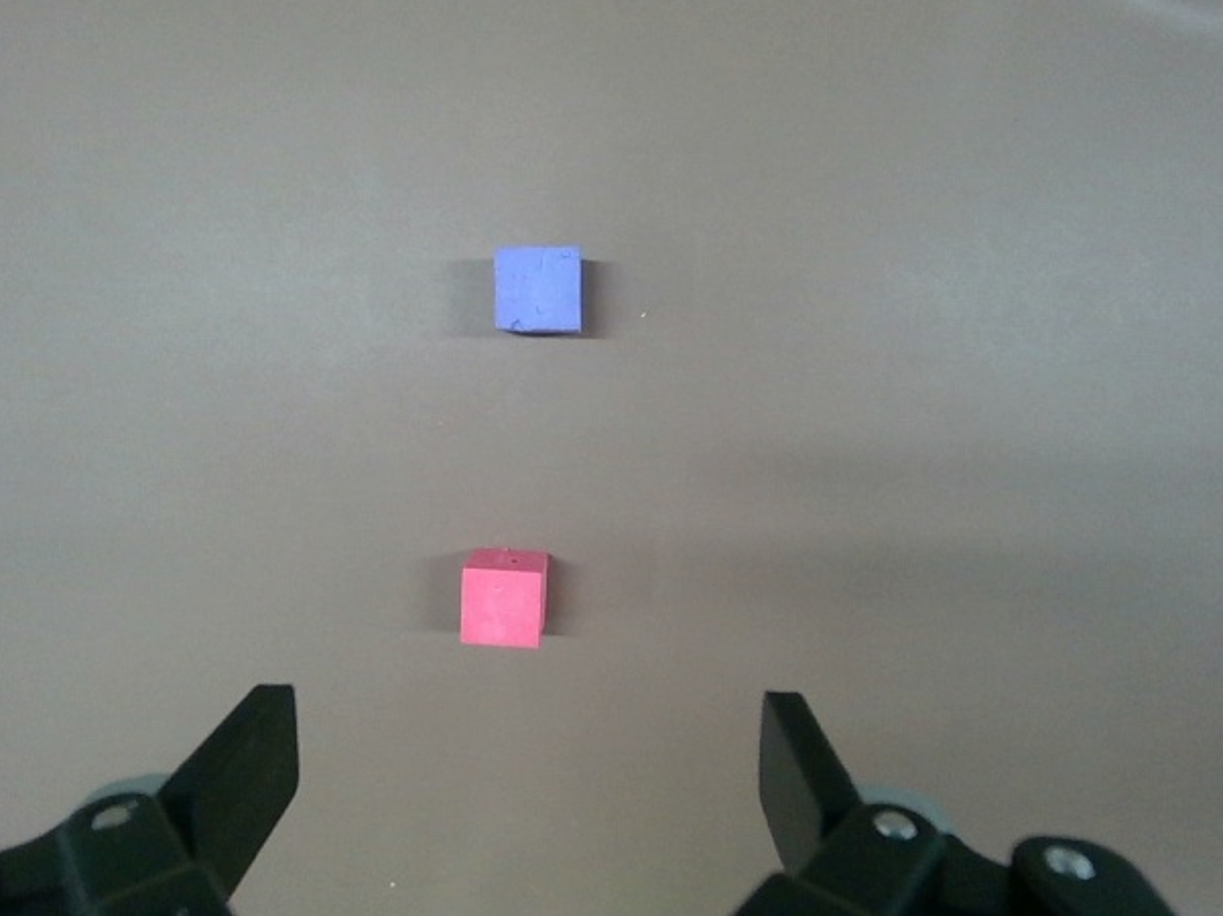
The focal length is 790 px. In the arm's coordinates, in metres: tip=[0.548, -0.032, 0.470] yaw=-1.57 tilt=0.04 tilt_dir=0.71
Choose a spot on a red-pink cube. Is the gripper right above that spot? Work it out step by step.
Red-pink cube: at (502, 581)
Where the gripper would land: (582, 481)
Error right in the picture ~ -0.060 m
Error up in the picture ~ -0.069 m
Picture right, in the arm's axes = (cos(yaw), sin(yaw)) = (cos(-1.57), sin(-1.57)) = (0.001, -1.000)
Picture up, in the arm's axes = (-sin(yaw), cos(yaw)) = (1.000, 0.001)
Move = error right * picture right + error up * picture up = -0.060 * (0.001, -1.000) + (-0.069) * (1.000, 0.001) = (-0.069, 0.060) m
Goal = tip + move = (0.548, -0.032) + (-0.069, 0.060) = (0.479, 0.028) m
Length of the move = sqrt((-0.069)**2 + 0.060**2) = 0.091 m
Lined up (within 0.02 m)? 0.091 >= 0.02, so no
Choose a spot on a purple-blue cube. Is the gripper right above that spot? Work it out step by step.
Purple-blue cube: at (539, 279)
Where the gripper would land: (582, 481)
Error right in the picture ~ -0.026 m
Error up in the picture ~ 0.154 m
Picture right, in the arm's axes = (cos(yaw), sin(yaw)) = (cos(-1.57), sin(-1.57)) = (0.001, -1.000)
Picture up, in the arm's axes = (-sin(yaw), cos(yaw)) = (1.000, 0.001)
Move = error right * picture right + error up * picture up = -0.026 * (0.001, -1.000) + 0.154 * (1.000, 0.001) = (0.154, 0.026) m
Goal = tip + move = (0.548, -0.032) + (0.154, 0.026) = (0.702, -0.006) m
Length of the move = sqrt(0.154**2 + 0.026**2) = 0.156 m
Lined up (within 0.02 m)? 0.156 >= 0.02, so no
